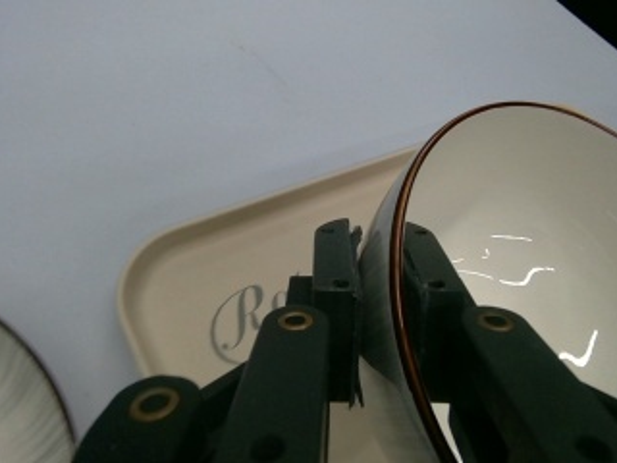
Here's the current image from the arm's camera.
Q1. How far from the camera would you say point [139, 265] is? Round it.
A1. Depth: 18 centimeters.

Q2. How far from the camera would you say point [531, 89] is? Round it.
A2. Depth: 37 centimeters.

Q3. How far from the camera would you say point [103, 282] is? Round it.
A3. Depth: 18 centimeters.

Q4. How far from the camera would you say point [494, 118] is? Round it.
A4. Depth: 10 centimeters.

